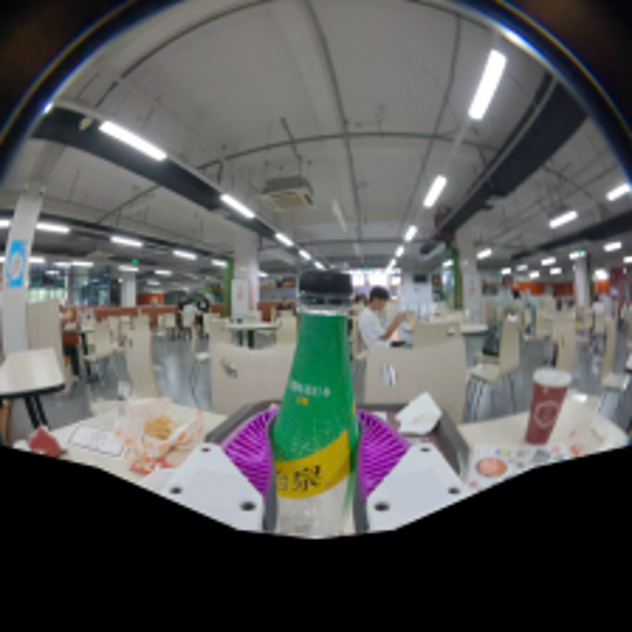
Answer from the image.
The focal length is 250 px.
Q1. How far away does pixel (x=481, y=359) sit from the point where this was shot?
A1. 79.6 in

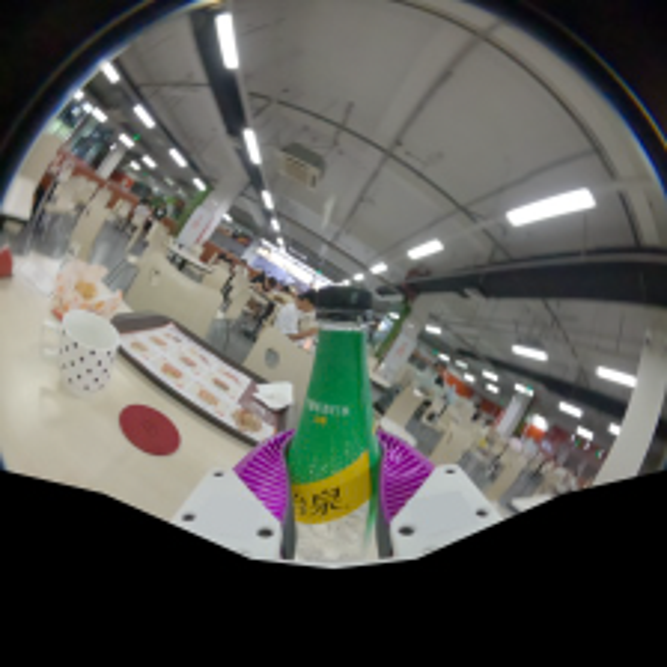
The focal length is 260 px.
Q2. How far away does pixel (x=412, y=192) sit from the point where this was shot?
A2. 142.1 in

